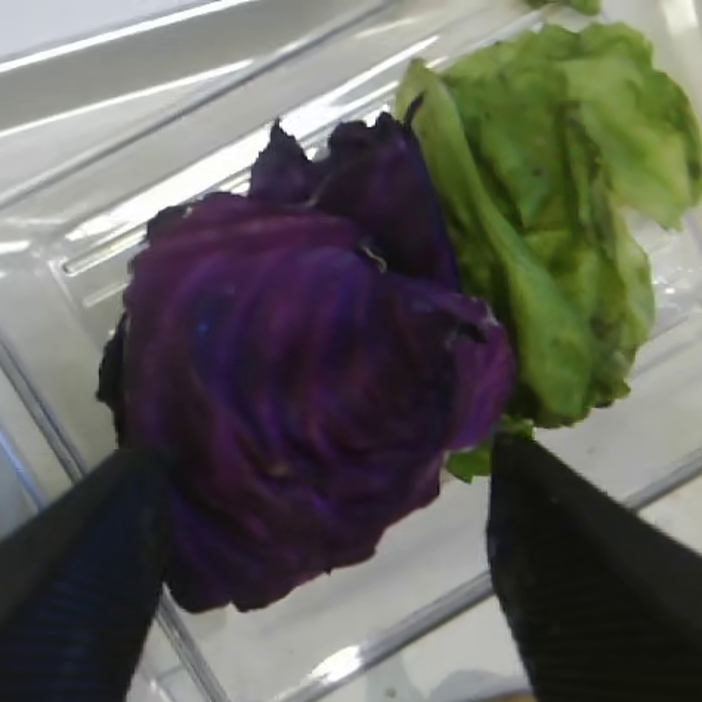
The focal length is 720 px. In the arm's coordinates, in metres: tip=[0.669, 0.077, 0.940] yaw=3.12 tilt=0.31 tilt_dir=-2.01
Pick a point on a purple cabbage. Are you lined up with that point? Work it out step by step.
Purple cabbage: at (296, 401)
Spot straight below the gripper: (299, 419)
Offset right in the image ≈ 0.000 m
Offset up in the image ≈ 0.004 m
Image right, in the arm's axes = (cos(yaw), sin(yaw)) = (cos(3.12), sin(3.12)) = (-1.000, 0.022)
Image up, in the arm's axes = (-sin(yaw), cos(yaw)) = (-0.022, -1.000)
Move = offset right × image right + offset up × image up = 0.000 × (-1.000, 0.022) + 0.004 × (-0.022, -1.000) = (0.000, -0.004) m
Target = tip + move = (0.669, 0.077) + (0.000, -0.004) = (0.669, 0.073) m
Distance to move = √(0.000² + (-0.004)²) = 0.004 m
Lined up (within 0.02 m)? 0.004 < 0.02, so yes
